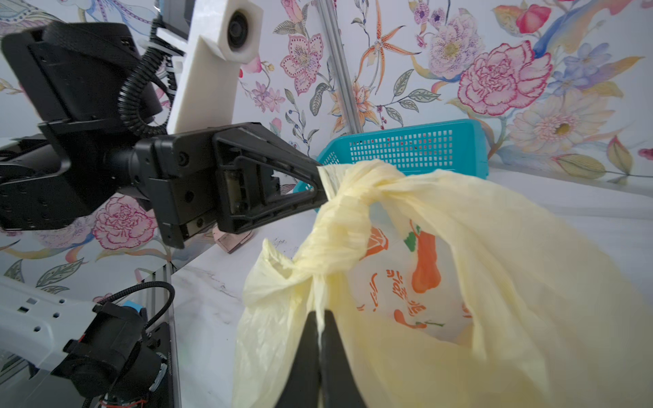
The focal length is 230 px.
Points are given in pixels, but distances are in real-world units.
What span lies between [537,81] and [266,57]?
626 millimetres

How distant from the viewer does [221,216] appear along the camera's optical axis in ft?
0.515

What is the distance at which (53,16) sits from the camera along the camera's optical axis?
0.427 m

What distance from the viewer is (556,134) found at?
1.430 ft

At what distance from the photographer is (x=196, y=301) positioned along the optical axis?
502 millimetres

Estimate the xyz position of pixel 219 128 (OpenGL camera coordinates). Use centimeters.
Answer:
(-6.4, 4.1, -14.7)

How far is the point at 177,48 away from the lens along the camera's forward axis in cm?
14.0

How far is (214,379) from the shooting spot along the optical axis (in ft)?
1.167

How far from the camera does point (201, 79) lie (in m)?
0.141

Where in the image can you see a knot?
(335, 226)

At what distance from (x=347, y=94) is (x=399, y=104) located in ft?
0.668

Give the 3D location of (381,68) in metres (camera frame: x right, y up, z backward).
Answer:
(0.184, 0.348, -0.670)

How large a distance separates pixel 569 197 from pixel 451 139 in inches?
8.54

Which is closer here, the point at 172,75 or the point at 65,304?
the point at 172,75

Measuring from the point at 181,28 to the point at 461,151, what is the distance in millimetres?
551

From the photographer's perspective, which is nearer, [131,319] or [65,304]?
[65,304]

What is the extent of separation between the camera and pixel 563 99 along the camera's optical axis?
16.04 inches

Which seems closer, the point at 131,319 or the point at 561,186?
the point at 131,319
